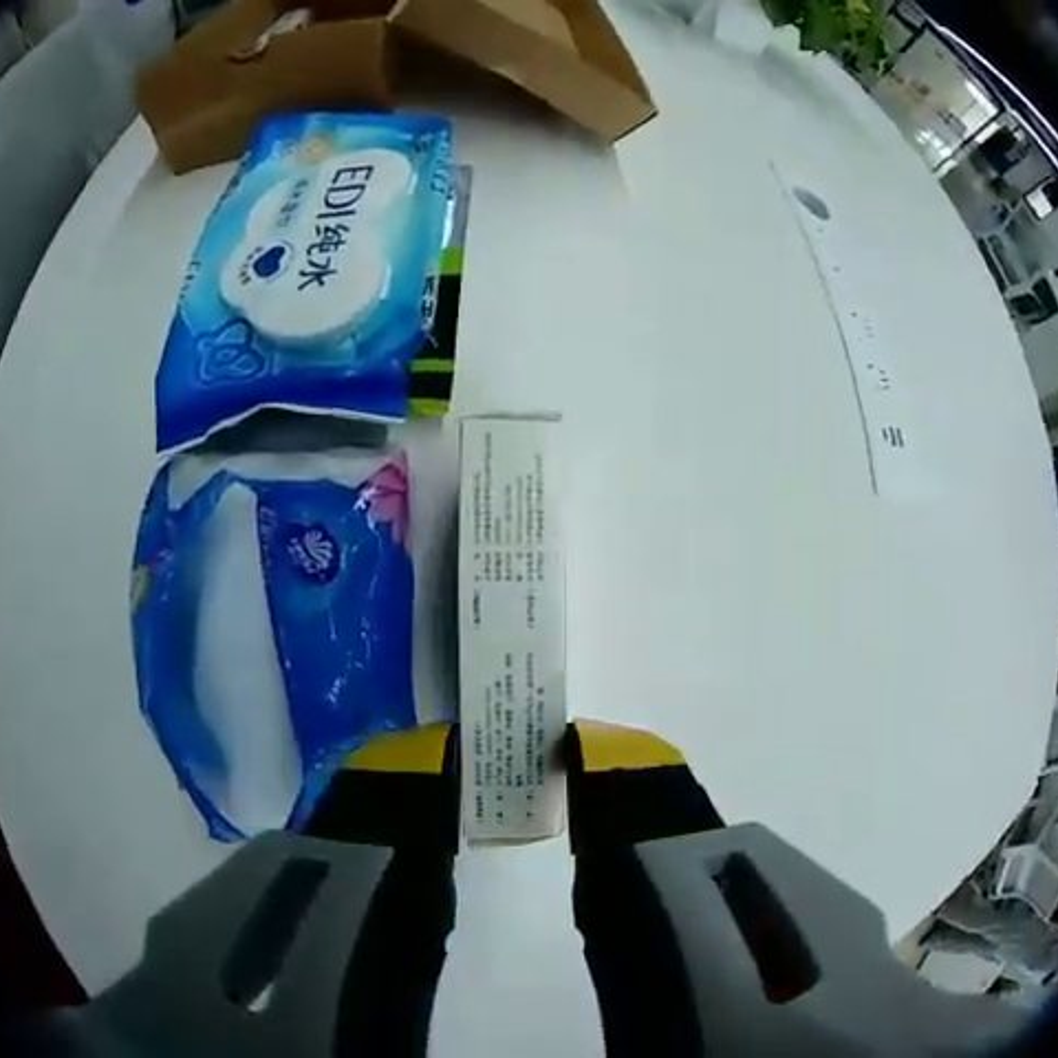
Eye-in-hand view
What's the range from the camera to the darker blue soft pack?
Approx. 10.6 cm.
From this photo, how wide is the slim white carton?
Approx. 2.7 cm.
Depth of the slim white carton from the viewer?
Approx. 11.8 cm.
